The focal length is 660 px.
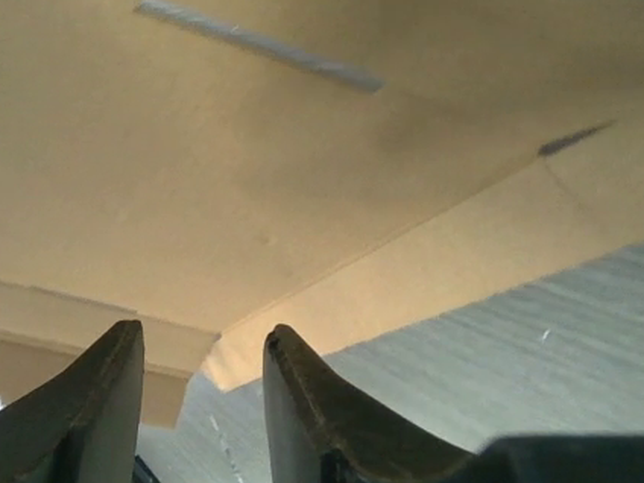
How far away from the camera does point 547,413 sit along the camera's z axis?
0.616 ft

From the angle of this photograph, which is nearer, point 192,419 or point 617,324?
point 617,324

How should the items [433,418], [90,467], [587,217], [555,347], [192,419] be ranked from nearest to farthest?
[90,467] → [587,217] → [555,347] → [433,418] → [192,419]

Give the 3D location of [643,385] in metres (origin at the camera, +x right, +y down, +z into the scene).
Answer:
(0.073, 0.033, 0.164)

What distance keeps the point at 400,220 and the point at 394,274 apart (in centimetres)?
2.2

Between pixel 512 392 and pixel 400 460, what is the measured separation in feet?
0.426

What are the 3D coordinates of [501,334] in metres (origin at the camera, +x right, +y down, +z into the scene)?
(0.049, 0.026, 0.192)

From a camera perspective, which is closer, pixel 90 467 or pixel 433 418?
pixel 90 467

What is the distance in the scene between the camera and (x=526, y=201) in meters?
0.166

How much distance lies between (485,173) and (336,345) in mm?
98

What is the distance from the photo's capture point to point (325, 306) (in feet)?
0.741

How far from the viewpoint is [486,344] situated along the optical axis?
197mm

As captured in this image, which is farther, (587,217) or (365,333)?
(365,333)

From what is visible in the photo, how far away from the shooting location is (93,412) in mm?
86

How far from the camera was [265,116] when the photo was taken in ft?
0.522

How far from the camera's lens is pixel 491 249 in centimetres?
17.9

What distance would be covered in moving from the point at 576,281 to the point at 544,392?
0.115 ft

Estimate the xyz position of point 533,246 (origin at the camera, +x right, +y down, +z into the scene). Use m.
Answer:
(0.051, 0.001, 0.172)

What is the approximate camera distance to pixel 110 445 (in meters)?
0.093

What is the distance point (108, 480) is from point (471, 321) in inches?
5.18

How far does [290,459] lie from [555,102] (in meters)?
0.094

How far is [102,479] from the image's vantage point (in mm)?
87

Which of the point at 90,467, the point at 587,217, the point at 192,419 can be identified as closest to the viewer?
the point at 90,467
